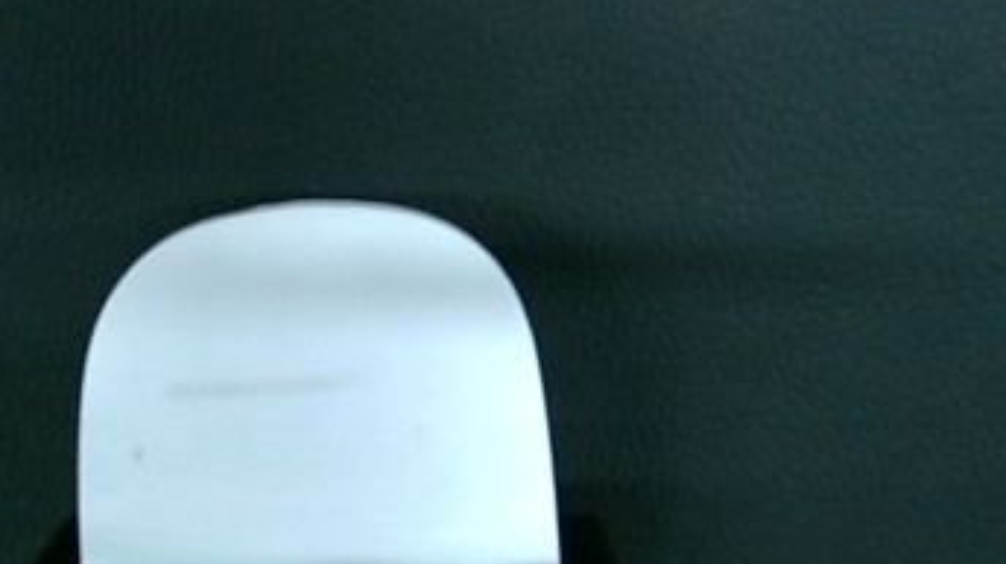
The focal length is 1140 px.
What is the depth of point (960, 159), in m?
0.155
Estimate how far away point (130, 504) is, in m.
0.142
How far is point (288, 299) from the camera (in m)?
0.143
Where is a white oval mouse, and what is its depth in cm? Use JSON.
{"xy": [323, 521], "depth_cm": 14.3}
